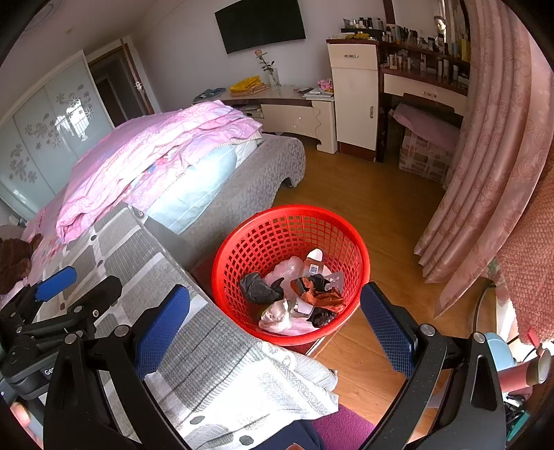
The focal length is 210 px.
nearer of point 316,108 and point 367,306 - point 367,306
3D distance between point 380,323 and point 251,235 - 27.2 cm
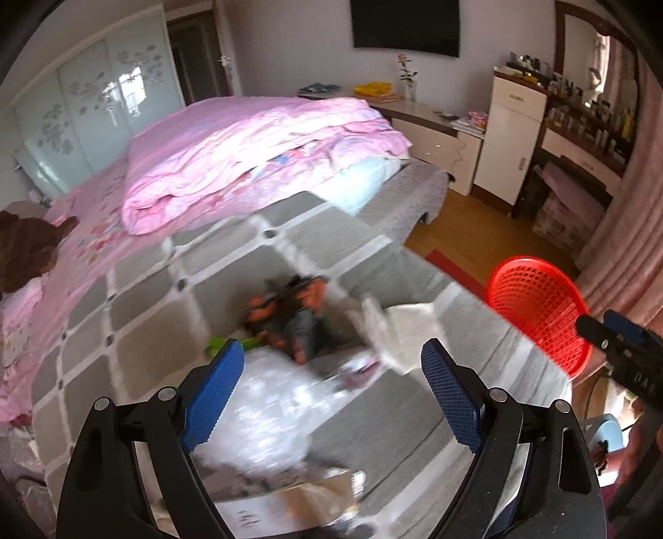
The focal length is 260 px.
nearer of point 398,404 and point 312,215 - point 398,404
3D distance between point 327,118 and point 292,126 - 14.3 cm
